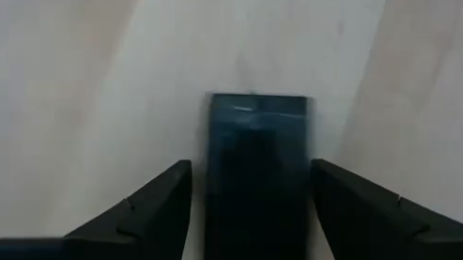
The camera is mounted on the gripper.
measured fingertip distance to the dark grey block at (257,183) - 1.2 centimeters
